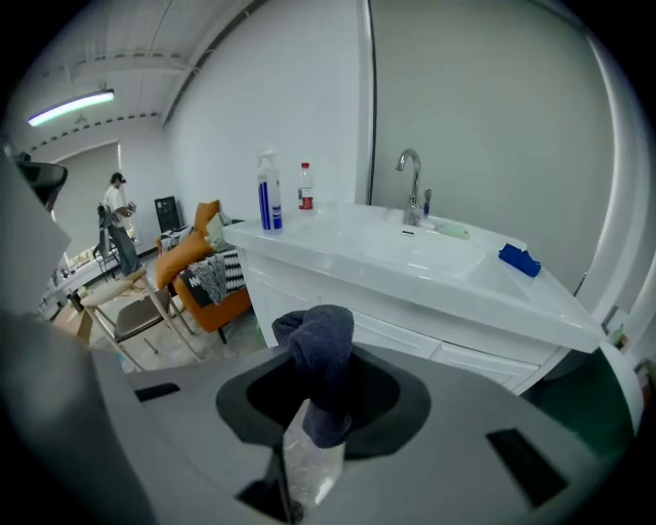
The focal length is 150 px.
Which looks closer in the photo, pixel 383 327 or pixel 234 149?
pixel 383 327

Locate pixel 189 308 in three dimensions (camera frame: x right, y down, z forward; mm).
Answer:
(-757, 234, 658)

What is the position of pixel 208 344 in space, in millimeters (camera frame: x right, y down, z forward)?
(-840, 553, 856)

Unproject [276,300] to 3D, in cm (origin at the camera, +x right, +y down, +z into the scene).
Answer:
(-17.3, 11.9, 49.3)

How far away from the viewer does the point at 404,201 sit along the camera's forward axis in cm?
72.2

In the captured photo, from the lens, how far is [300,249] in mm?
296

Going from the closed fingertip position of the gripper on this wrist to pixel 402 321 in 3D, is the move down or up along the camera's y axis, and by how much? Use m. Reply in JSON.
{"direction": "down", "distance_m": 0.059}

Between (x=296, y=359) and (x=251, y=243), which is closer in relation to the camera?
(x=296, y=359)

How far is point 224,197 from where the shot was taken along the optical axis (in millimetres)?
1218

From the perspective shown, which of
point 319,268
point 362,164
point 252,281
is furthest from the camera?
point 362,164

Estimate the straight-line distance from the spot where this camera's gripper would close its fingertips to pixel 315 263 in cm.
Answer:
19.2

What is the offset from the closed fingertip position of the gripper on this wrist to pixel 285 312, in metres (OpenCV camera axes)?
(-0.135, 0.103, 0.386)

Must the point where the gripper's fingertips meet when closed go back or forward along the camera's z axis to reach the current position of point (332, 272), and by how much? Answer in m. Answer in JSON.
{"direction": "forward", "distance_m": 0.171}

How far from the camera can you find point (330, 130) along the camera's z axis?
0.586m

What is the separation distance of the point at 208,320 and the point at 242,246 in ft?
2.218

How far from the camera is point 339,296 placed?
1.101 feet

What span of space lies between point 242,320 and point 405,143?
1.538 metres

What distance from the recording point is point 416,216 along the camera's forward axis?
517mm

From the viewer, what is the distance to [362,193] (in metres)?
0.740

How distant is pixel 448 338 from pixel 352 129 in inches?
31.74

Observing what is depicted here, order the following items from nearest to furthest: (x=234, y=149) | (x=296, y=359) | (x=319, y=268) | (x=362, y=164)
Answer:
(x=296, y=359) < (x=319, y=268) < (x=362, y=164) < (x=234, y=149)

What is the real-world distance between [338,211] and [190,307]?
3.025 feet

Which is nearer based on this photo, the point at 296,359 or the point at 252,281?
the point at 296,359

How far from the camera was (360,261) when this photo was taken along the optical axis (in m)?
0.243

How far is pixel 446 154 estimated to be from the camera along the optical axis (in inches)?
20.52

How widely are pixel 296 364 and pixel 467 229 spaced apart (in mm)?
700

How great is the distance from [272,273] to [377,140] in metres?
0.815
